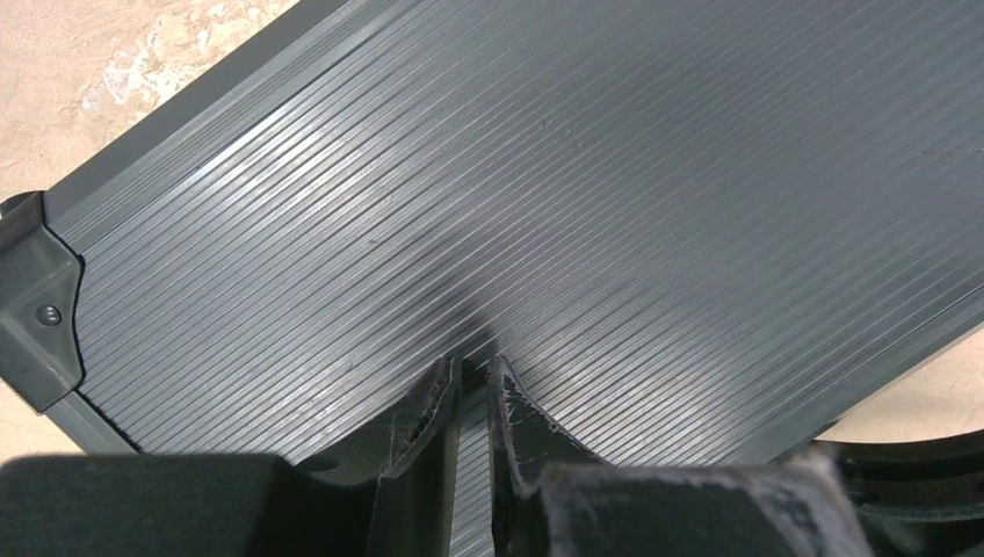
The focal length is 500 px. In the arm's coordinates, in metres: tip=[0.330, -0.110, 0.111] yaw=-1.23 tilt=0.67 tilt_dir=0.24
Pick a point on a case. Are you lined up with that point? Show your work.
Case: at (581, 187)
Where the gripper would land, going straight down: (473, 363)
Offset right in the image: about 0.031 m
Offset up in the image: about 0.053 m
Image right, in the arm's axes = (cos(yaw), sin(yaw)) = (cos(-1.23), sin(-1.23)) = (0.334, -0.942)
Image up, in the arm's axes = (-sin(yaw), cos(yaw)) = (0.942, 0.334)
Move = offset right * image right + offset up * image up = 0.031 * (0.334, -0.942) + 0.053 * (0.942, 0.334) = (0.060, -0.011) m
Target = tip + move = (0.330, -0.110) + (0.060, -0.011) = (0.390, -0.121) m
Length of the move = sqrt(0.060^2 + (-0.011)^2) = 0.061 m
Lined up (within 0.02 m)? 0.061 >= 0.02, so no
